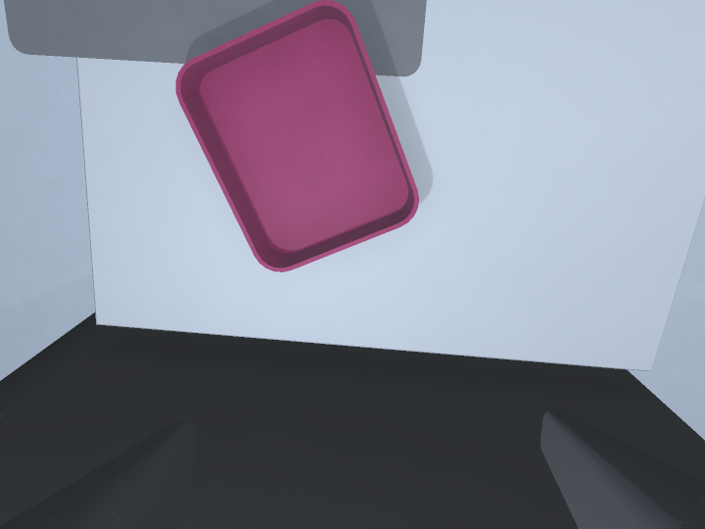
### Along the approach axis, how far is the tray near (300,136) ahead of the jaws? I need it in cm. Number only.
34.0

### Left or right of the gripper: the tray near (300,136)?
left

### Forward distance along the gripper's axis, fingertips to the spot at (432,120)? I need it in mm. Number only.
342

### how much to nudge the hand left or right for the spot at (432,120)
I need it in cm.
7.2 right

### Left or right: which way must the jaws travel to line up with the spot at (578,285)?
right

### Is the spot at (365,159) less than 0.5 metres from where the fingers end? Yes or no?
Yes

